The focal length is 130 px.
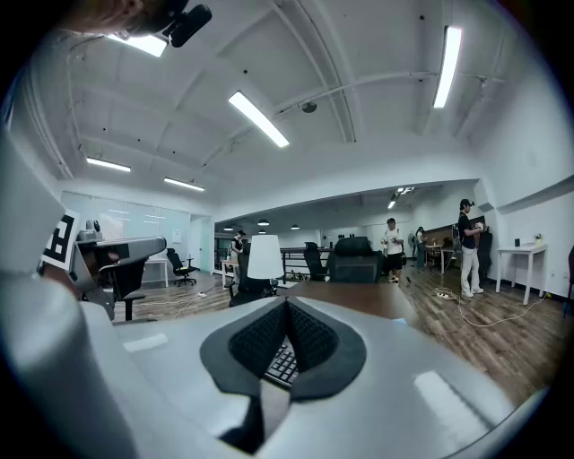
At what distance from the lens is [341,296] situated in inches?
31.89

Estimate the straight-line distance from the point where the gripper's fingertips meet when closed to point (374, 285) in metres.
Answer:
1.151

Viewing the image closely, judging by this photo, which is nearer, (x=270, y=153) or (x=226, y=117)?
(x=226, y=117)

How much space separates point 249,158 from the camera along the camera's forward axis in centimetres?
382.3

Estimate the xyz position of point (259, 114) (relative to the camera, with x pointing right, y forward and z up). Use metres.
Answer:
(-0.374, 1.511, 1.596)

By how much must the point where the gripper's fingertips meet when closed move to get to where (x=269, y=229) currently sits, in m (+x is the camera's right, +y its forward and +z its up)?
(-0.868, 6.674, 0.056)

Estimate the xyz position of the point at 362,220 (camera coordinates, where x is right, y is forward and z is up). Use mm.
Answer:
(3084, 5068, 404)

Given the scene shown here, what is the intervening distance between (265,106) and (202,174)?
3520 millimetres

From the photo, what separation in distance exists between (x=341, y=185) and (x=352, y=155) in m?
0.794

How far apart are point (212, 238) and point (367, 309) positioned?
230.14 inches

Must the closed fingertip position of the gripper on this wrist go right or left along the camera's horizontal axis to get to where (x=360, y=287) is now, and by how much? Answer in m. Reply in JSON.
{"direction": "right", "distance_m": 0.581}

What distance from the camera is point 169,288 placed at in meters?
2.758

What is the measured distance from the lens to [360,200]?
16.262ft

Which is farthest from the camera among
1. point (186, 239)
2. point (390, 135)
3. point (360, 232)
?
point (360, 232)

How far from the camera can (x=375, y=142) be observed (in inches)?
97.82

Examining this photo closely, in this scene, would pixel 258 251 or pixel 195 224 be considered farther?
pixel 195 224

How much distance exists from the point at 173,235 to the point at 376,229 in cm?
763.3

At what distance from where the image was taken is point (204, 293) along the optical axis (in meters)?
2.812

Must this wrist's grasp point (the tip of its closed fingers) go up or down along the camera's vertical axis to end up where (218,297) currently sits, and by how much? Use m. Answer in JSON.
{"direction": "down", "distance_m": 1.507}

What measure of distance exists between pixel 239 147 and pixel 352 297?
4067mm

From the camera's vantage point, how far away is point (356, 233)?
5.197 meters

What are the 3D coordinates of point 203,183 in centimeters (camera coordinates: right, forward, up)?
(-347.9, 494.8, 194.6)

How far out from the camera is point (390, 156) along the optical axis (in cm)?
232.0

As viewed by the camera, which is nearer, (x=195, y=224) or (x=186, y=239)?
(x=186, y=239)

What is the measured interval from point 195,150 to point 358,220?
6225 mm

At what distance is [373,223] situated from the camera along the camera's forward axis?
4853mm

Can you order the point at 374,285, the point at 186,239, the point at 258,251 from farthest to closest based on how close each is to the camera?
1. the point at 186,239
2. the point at 374,285
3. the point at 258,251
